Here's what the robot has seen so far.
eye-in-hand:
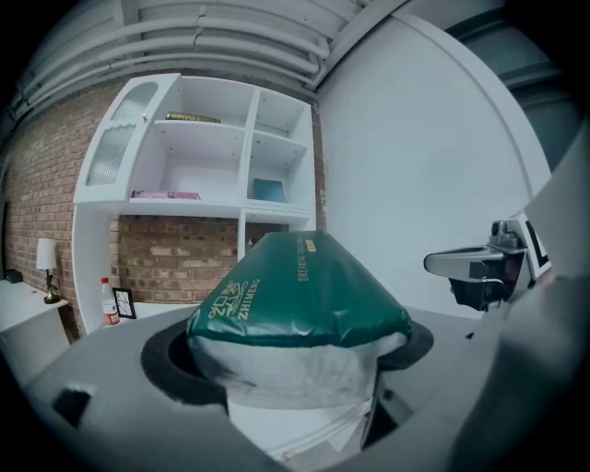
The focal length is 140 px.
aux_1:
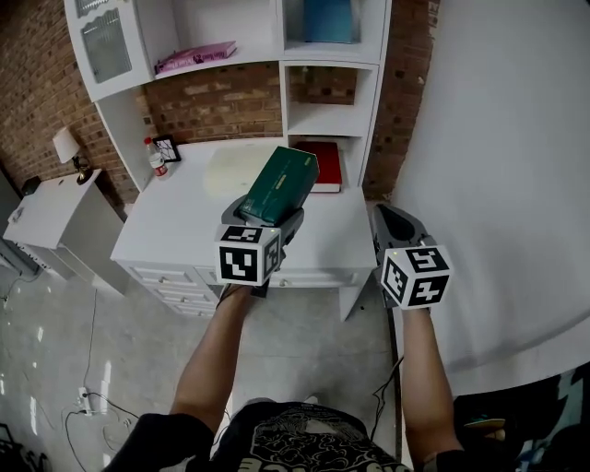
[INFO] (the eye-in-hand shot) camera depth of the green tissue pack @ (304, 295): 6.8 centimeters.
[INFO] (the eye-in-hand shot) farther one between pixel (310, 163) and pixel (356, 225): Pixel (356, 225).
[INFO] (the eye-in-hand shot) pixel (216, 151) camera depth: 56.3 centimeters.
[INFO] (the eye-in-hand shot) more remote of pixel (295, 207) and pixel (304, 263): Pixel (295, 207).
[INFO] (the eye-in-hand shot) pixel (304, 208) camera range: 55.9 centimeters.
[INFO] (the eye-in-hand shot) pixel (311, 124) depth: 61.4 centimeters.
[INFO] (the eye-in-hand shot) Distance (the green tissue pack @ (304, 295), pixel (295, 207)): 49.4 centimeters.
